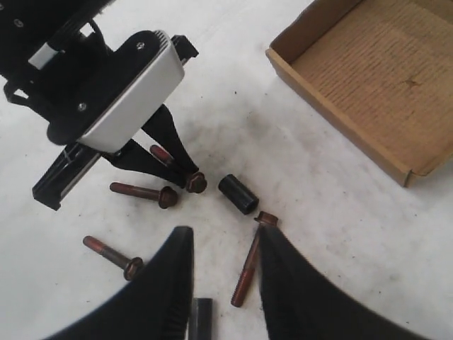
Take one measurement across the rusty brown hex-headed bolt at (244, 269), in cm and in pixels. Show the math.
Real size ≈ 7.3 cm
Endpoints: (231, 302), (269, 214)
Size in pixels = √((269 - 231)² + (302 - 214)²) = 96 px
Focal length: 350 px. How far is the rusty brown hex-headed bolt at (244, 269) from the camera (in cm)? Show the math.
Depth = focal length × real size / size in pixels = 350 × 7.3 / 96 = 26.6 cm
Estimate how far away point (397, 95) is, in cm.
28.2
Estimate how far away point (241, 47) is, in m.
0.351
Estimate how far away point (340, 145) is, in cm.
28.4
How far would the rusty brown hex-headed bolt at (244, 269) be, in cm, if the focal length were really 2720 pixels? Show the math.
Depth = focal length × real size / size in pixels = 2720 × 7.3 / 96 = 206.8 cm
